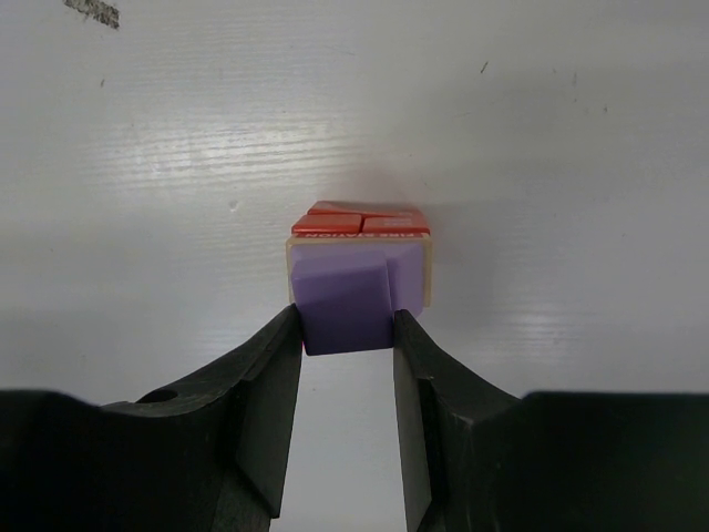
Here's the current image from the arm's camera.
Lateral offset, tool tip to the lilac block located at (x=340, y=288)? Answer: With respect to the gripper tips, the lateral displacement of the lilac block located at (x=340, y=288) is 2 mm to the left.
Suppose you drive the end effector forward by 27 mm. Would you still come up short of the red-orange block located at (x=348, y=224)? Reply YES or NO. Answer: YES
